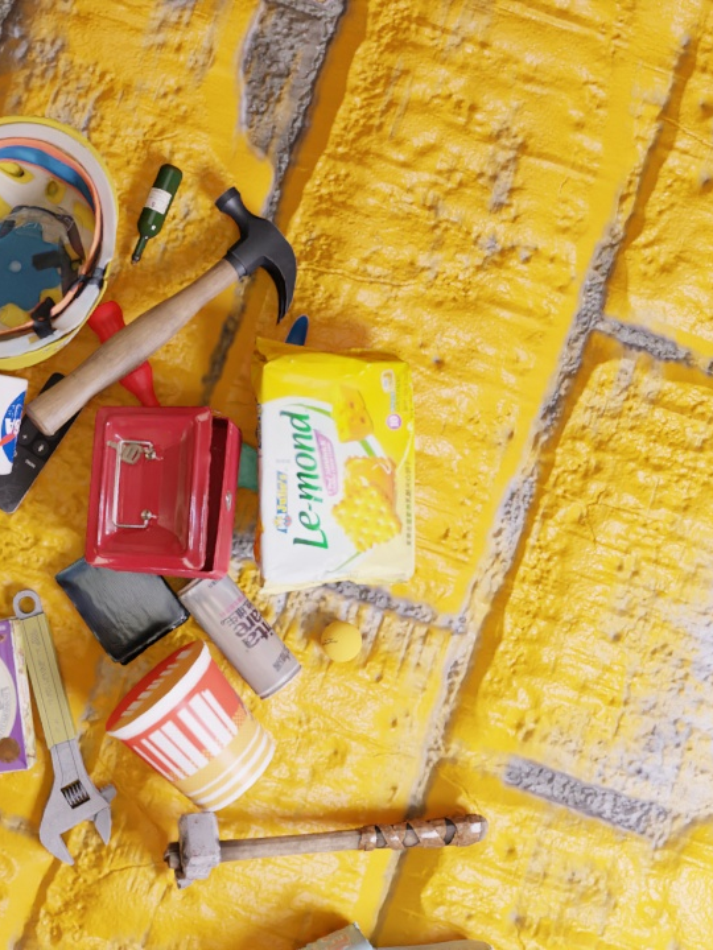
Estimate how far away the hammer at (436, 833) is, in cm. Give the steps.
Edges: (166, 859), (477, 814)
Physical size across the view ≈ 30.5 cm
Apparent size = √((477 - 166)² + (859 - 814)²) = 314 px
Focal length ≈ 1210 px
Distance from the camera = focal length · physical size / apparent size = 1210 · 30.5 / 314 = 117.5 cm
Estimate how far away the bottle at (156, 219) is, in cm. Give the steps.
Edges: (174, 165), (132, 263)
Physical size across the view ≈ 10.6 cm
Apparent size = √((174 - 132)² + (263 - 165)²) = 107 px
Distance from the camera = focal length · physical size / apparent size = 1210 · 10.6 / 107 = 119.9 cm
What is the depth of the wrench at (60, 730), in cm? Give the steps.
Edges: (34, 591), (66, 863)
Physical size across the view ≈ 27.1 cm
Apparent size = √((66 - 34)² + (863 - 591)²) = 274 px
Distance from the camera = focal length · physical size / apparent size = 1210 · 27.1 / 274 = 119.7 cm
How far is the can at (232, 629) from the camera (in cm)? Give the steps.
Edges: (196, 579), (284, 687)
Physical size across the view ≈ 13.7 cm
Apparent size = √((284 - 196)² + (687 - 579)²) = 139 px
Distance from the camera = focal length · physical size / apparent size = 1210 · 13.7 / 139 = 119.3 cm
